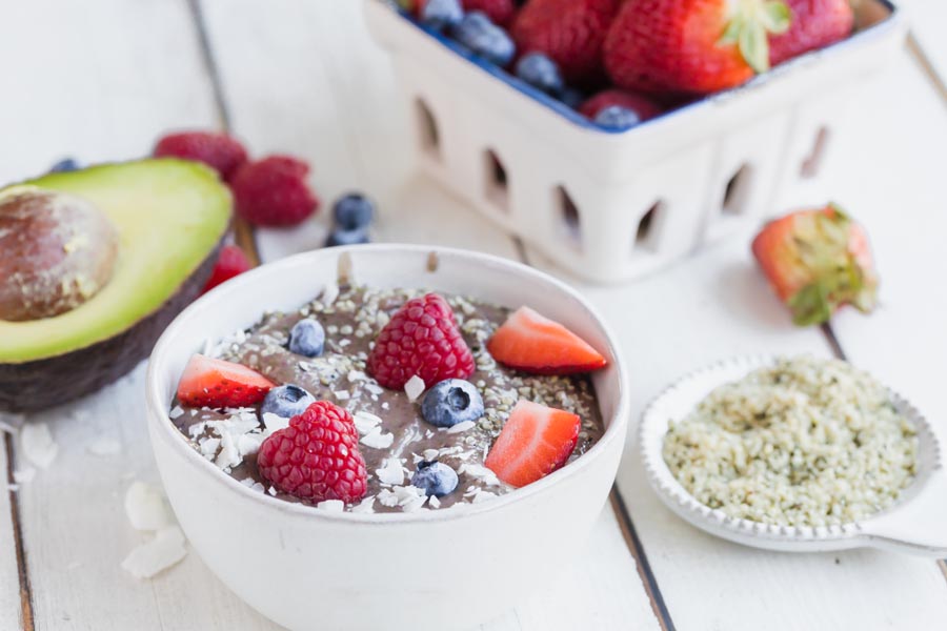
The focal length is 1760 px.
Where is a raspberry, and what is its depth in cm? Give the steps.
Location: (316, 456)
Edge pixels: (260, 448), (364, 463)
Apparent size = √((364 - 260)² + (463 - 448)²) = 105 px
True size ≈ 2.1 cm
Depth = focal length · true size / apparent size = 1760 · 2.1 / 105 = 35.2 cm
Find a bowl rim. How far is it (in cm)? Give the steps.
Location: (415, 516)
Edge pixels: (145, 386), (629, 399)
Apparent size = √((629 - 145)² + (399 - 386)²) = 484 px
True size ≈ 10.2 cm
Depth = focal length · true size / apparent size = 1760 · 10.2 / 484 = 37.1 cm
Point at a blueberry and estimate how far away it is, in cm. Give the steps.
Location: (485, 38)
Edge pixels: (461, 21), (512, 57)
Apparent size = √((512 - 461)² + (57 - 21)²) = 62 px
True size ≈ 1.7 cm
Depth = focal length · true size / apparent size = 1760 · 1.7 / 62 = 48.3 cm
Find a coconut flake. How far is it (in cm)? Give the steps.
Location: (156, 553)
Edge pixels: (126, 571), (183, 535)
Apparent size = √((183 - 126)² + (571 - 535)²) = 67 px
True size ≈ 1.5 cm
Depth = focal length · true size / apparent size = 1760 · 1.5 / 67 = 39.4 cm
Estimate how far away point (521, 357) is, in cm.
40.2
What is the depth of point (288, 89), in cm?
57.7
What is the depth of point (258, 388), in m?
0.387
